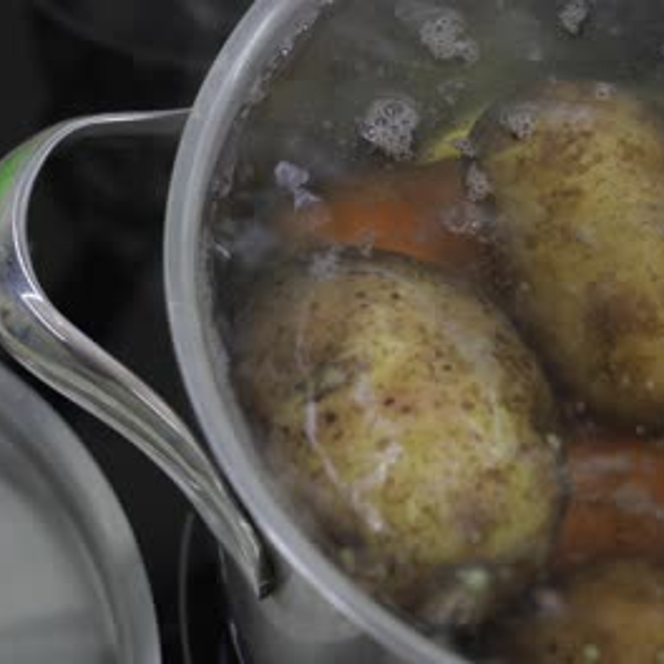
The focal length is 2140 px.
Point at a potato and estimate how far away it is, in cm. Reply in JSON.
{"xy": [406, 428], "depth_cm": 44.3}
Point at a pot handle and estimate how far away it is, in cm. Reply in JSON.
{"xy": [79, 353], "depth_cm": 45.3}
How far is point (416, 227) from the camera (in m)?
0.473
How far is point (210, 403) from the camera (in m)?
0.431
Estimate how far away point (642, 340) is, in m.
0.463
